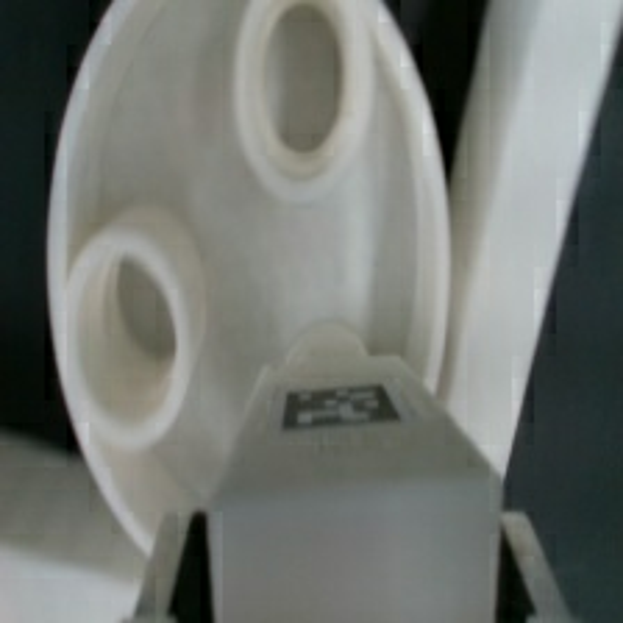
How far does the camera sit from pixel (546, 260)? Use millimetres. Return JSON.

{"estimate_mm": 114}

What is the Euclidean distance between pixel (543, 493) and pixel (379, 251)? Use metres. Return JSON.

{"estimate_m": 0.086}

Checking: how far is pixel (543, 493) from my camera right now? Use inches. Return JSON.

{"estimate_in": 6.3}

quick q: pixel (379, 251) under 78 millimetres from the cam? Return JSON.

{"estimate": false}

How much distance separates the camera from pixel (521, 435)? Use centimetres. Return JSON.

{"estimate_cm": 15.6}

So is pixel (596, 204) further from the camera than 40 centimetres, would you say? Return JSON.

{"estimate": false}

